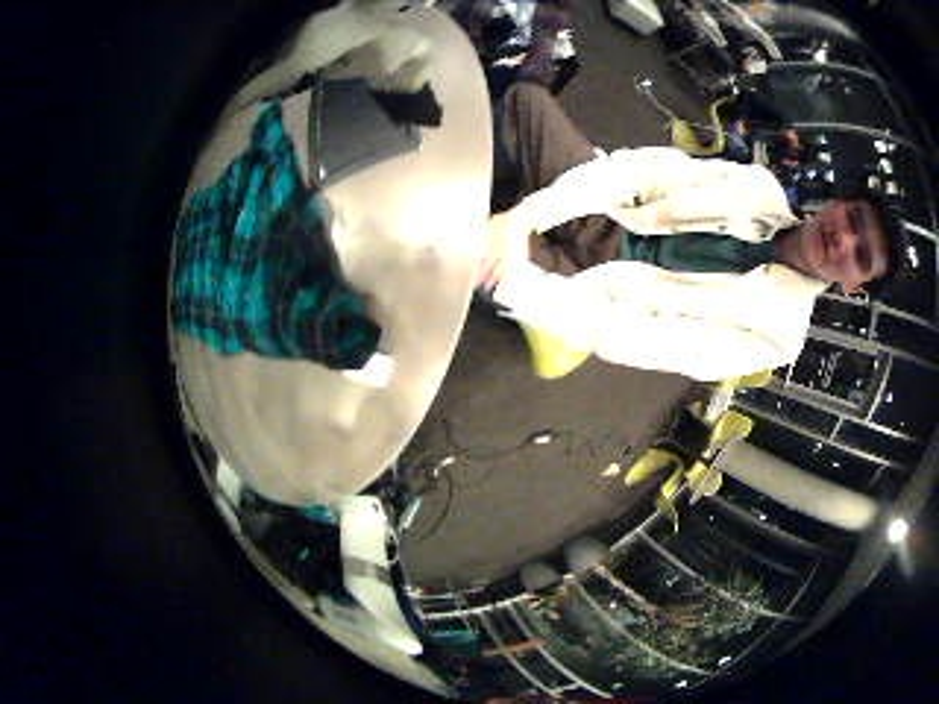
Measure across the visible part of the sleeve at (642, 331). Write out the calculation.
Actual size ~ 18.3 cm
Edge pixels: (628, 366), (666, 276)
Size in the image = sqrt((666 - 628)**2 + (366 - 276)**2) = 98 px
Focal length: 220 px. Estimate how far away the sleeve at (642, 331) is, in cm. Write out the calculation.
Distance = focal length * actual size / size in the image = 220 * 18.3 / 98 = 41.1 cm
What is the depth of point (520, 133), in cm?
38.8
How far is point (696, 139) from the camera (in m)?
1.413
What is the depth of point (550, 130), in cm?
39.1
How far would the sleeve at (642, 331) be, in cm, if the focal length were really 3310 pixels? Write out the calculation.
Distance = focal length * actual size / size in the image = 3310 * 18.3 / 98 = 618.1 cm
